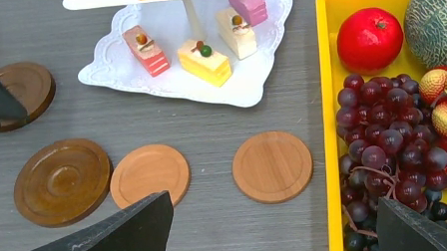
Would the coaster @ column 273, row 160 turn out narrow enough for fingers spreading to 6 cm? no
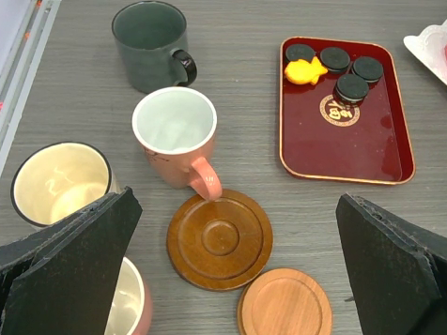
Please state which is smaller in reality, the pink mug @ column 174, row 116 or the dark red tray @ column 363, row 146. the pink mug
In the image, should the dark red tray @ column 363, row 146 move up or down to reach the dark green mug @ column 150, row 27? up
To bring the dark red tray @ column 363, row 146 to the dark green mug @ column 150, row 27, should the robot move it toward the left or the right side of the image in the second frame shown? left
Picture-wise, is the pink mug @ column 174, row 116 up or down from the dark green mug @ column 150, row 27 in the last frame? down
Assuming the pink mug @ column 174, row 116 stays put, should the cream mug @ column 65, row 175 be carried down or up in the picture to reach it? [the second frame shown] up
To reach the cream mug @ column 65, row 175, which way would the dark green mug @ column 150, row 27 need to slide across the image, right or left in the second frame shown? left
